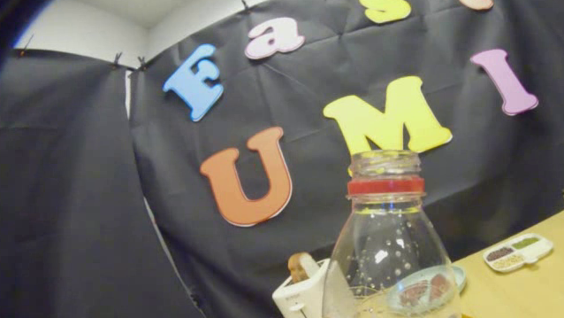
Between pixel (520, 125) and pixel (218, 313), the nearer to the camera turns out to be pixel (520, 125).
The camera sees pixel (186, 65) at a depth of 1145 millimeters.
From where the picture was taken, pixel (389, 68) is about 874 millimeters away.
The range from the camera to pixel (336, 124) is 879 millimeters.
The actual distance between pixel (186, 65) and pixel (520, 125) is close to 1289 millimeters.
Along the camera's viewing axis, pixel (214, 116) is 1026 millimeters out.
